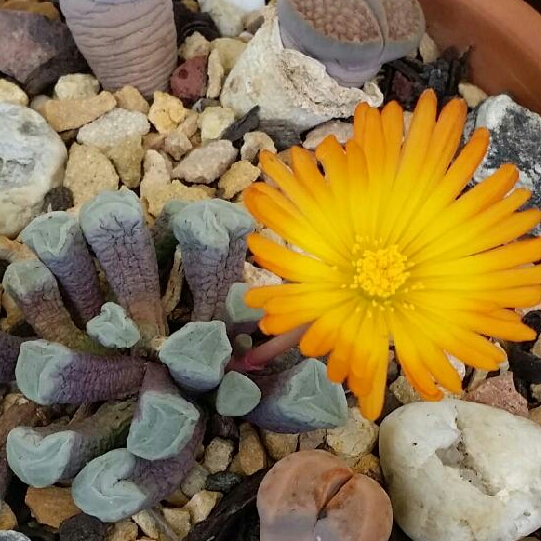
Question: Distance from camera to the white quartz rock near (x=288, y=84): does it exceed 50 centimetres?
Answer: No.

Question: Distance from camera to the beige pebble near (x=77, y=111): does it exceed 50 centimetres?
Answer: No.

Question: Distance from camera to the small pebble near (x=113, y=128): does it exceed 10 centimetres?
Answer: Yes.

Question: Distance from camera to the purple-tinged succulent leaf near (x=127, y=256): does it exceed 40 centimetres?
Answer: No.

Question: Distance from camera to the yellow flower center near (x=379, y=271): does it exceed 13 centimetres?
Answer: Yes.

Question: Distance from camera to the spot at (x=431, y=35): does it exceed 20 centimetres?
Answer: Yes.

